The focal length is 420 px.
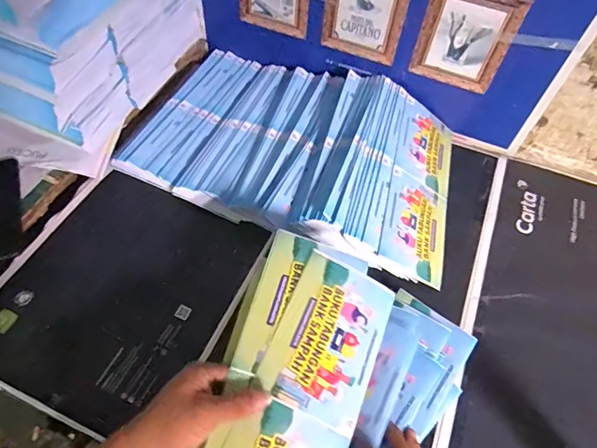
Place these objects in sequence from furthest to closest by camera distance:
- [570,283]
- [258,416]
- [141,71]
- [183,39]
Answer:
[183,39] > [141,71] > [570,283] > [258,416]

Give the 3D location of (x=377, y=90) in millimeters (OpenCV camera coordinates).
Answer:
(126, -213, 679)

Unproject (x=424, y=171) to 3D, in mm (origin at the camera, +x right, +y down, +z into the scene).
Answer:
(189, -79, 639)

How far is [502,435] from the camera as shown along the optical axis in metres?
0.478

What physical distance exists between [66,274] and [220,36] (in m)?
0.490

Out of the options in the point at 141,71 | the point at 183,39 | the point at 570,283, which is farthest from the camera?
the point at 183,39

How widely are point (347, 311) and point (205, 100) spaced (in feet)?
1.499

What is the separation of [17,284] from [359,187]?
0.460 metres

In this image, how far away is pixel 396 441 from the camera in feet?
1.368

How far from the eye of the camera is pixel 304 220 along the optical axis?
0.543 metres

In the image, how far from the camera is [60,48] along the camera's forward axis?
50.2 cm

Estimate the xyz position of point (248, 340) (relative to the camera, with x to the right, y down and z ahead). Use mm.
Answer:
(-49, 113, 413)

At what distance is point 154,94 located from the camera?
0.693m

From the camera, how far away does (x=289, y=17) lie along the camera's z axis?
68.2cm

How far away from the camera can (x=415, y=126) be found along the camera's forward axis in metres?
0.666

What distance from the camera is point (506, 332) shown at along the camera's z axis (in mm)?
543

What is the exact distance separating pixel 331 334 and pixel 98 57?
18.29 inches

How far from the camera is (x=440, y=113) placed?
71.3 centimetres

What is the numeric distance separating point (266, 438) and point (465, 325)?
29.6 centimetres

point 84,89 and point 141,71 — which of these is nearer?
point 84,89

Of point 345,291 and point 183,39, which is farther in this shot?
point 183,39

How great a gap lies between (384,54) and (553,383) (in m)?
0.514
